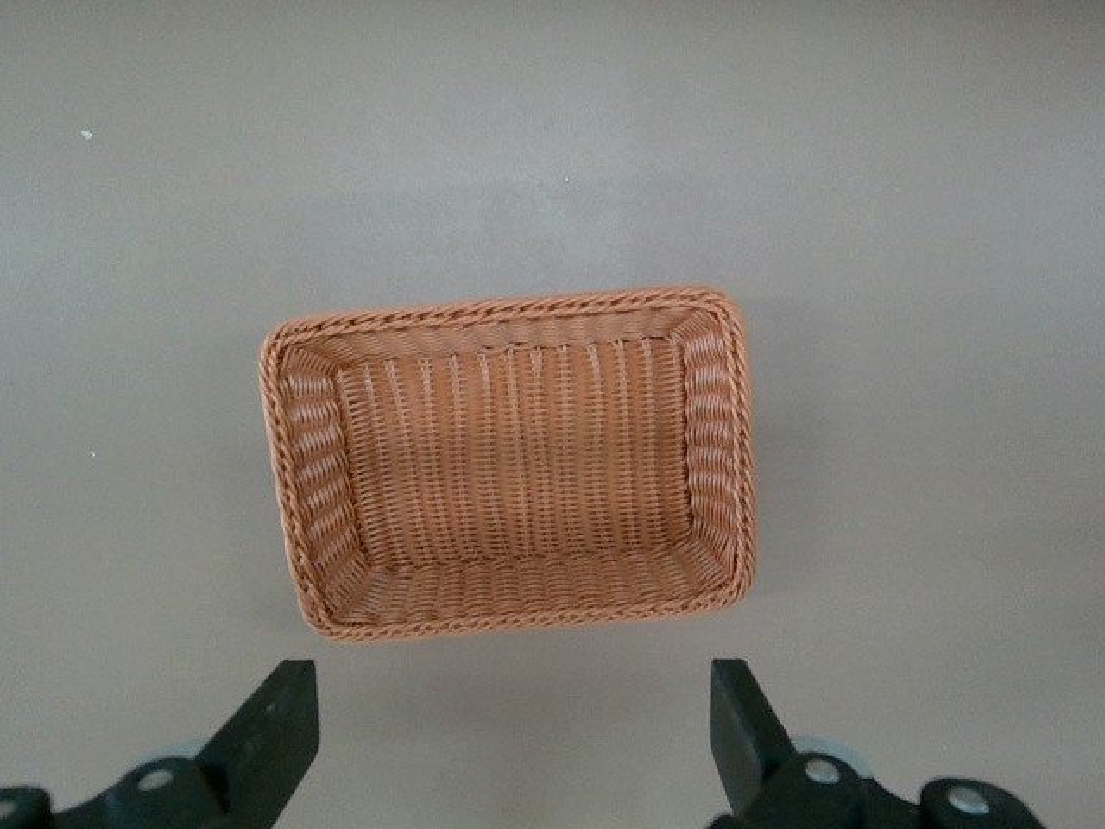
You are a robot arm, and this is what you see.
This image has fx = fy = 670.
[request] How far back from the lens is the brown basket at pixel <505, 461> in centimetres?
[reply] 53.7
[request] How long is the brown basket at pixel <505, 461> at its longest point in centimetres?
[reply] 33.8
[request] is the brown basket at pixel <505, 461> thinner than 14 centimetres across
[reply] No.
